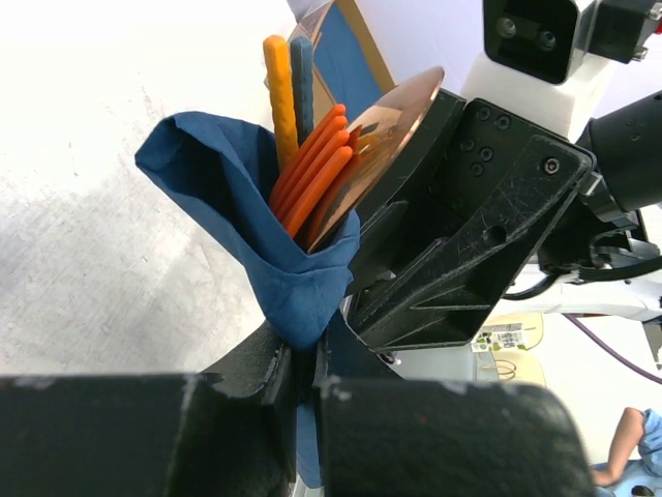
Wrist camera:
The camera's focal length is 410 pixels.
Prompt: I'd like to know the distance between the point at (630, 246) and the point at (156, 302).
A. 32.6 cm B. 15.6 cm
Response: A. 32.6 cm

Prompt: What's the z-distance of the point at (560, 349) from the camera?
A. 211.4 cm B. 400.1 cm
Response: A. 211.4 cm

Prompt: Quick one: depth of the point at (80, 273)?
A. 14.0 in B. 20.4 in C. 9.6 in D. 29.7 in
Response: C. 9.6 in

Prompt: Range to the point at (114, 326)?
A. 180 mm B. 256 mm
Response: B. 256 mm

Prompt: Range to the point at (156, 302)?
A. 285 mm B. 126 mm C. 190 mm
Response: A. 285 mm

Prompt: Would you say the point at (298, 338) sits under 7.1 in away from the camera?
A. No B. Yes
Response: B. Yes

